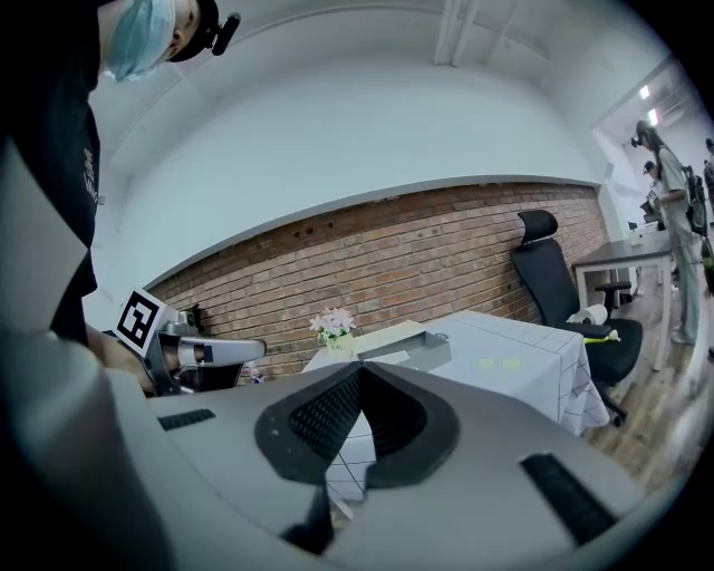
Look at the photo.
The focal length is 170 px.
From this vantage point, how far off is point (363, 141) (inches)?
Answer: Along the camera's viewing axis, point (363, 141) is 30 inches out.
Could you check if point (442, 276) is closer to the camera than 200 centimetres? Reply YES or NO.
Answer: YES.
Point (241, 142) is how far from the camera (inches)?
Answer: The estimated depth of point (241, 142) from the camera is 31 inches.
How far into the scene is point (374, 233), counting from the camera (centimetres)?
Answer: Looking through the camera, point (374, 233) is about 87 centimetres away.
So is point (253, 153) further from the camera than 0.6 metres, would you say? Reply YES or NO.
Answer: YES.
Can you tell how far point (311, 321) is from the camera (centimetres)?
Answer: The depth of point (311, 321) is 68 centimetres.
